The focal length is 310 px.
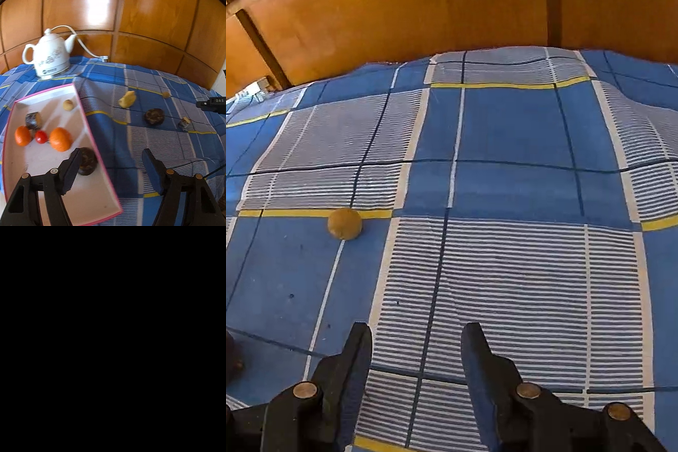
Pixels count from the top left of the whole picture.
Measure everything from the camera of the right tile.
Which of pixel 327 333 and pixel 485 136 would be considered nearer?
pixel 327 333

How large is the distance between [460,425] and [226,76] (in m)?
0.550

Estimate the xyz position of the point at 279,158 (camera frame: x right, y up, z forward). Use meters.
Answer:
(-0.176, 0.074, 0.282)

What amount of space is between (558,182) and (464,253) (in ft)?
0.288

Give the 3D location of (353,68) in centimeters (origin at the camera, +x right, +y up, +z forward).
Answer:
(-13.0, 22.1, 37.8)

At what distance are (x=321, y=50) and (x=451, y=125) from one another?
247mm

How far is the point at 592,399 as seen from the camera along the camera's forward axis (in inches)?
5.49

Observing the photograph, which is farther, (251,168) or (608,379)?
(251,168)

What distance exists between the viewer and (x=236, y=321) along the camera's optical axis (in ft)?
0.637

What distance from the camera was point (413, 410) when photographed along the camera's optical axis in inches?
5.90

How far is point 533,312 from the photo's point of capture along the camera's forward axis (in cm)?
17.4

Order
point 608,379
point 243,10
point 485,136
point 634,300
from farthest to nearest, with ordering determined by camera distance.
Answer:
point 243,10 > point 485,136 > point 634,300 > point 608,379

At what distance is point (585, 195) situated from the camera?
20.9cm

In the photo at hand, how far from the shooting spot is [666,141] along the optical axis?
0.209 m

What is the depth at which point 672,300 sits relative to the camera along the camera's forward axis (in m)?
0.157

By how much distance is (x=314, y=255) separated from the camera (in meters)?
0.217

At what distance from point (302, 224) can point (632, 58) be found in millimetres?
412
